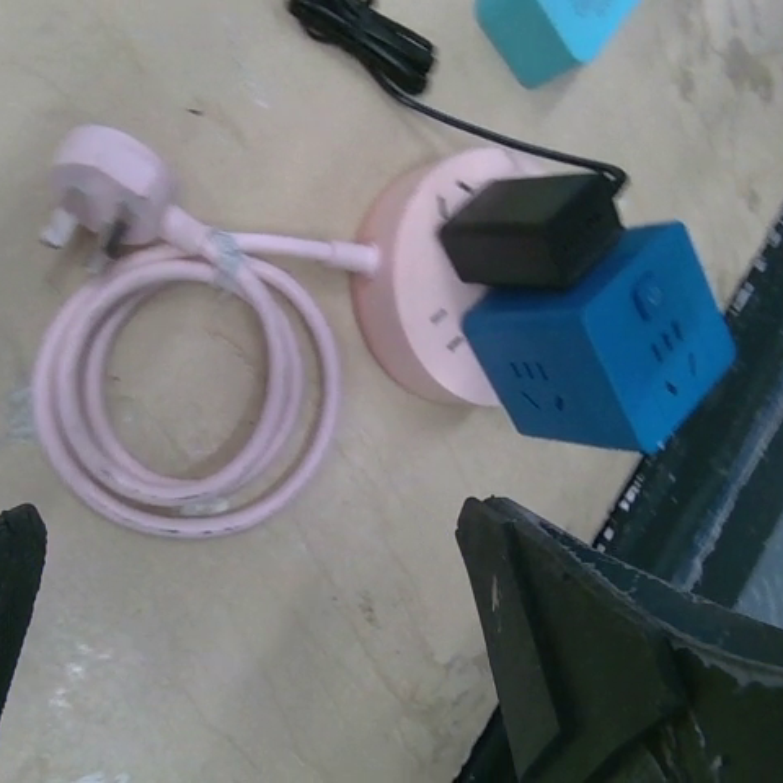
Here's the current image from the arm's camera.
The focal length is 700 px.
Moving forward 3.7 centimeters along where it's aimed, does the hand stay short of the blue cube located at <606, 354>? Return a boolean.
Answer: True
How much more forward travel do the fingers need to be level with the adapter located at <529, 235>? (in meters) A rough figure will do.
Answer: About 0.10 meters
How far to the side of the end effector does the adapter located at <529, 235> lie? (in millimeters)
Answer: 80 millimeters to the right
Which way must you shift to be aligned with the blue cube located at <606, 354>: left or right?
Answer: Right
